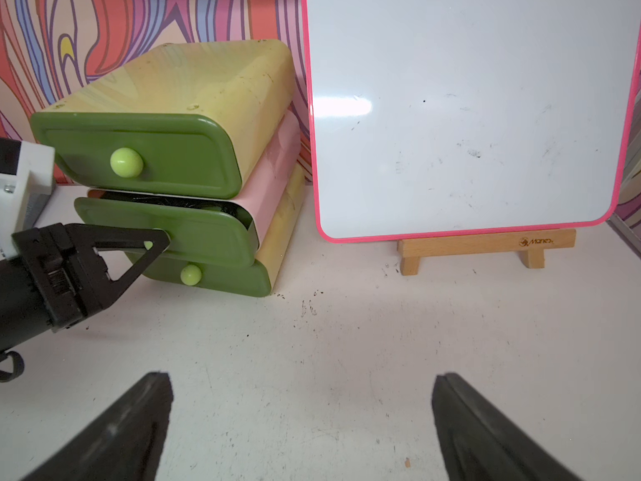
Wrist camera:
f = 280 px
Find: distance between gripper tips and the whiteboard at 475,82. Roughly is fine.

14 in.

